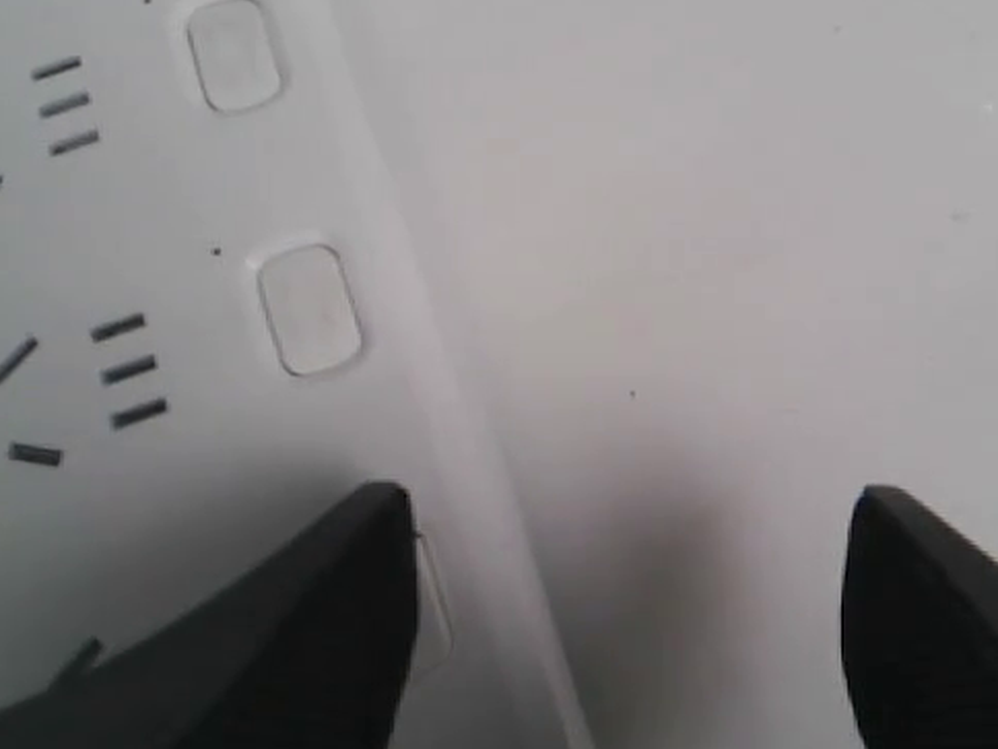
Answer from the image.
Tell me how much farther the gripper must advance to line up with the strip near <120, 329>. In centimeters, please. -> about 3cm
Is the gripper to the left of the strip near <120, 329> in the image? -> no
